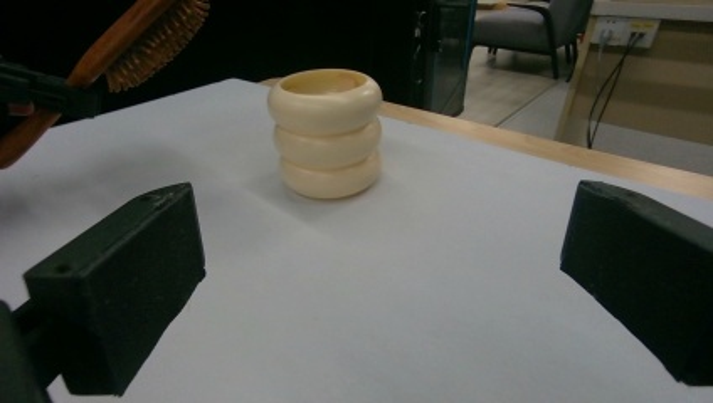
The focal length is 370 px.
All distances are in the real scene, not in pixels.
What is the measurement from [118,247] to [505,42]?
11.546ft

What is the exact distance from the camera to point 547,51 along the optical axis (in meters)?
3.001

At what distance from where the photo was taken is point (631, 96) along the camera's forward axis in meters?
1.243

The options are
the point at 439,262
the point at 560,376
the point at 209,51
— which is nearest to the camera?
the point at 560,376

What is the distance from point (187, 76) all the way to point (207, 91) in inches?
29.45

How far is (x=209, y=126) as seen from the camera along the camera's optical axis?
516mm

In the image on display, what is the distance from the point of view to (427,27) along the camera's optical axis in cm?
156.4

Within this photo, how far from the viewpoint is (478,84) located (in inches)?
115.33

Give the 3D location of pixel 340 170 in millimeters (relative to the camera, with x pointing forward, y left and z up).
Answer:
(330, 13, 29)

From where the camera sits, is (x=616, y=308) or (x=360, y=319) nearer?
(x=616, y=308)

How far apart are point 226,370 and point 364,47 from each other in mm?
1481

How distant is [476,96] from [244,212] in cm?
266.2

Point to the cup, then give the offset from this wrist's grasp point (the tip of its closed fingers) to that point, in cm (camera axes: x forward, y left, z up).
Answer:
[327,131], offset (19.1, 3.2, 6.7)

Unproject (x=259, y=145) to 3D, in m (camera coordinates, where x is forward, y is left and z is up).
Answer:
(0.457, 0.119, 0.072)

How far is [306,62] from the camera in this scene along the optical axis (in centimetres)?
150.7

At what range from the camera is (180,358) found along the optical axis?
21.4 cm

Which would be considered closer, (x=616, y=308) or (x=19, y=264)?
(x=616, y=308)

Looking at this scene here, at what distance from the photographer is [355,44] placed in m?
1.477
